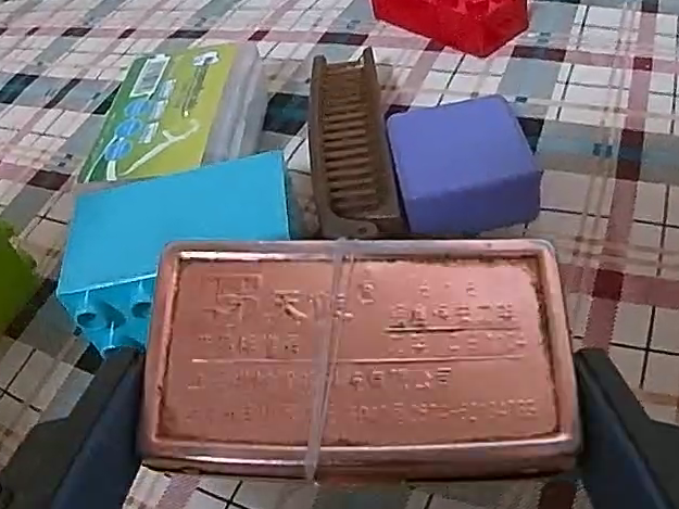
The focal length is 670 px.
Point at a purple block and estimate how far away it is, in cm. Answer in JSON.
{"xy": [464, 161], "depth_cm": 18.6}
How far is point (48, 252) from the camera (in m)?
0.22
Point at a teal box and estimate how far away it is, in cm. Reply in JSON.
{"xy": [120, 229], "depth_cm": 17.1}
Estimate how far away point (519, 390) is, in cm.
10.2
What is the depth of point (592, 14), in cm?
26.7
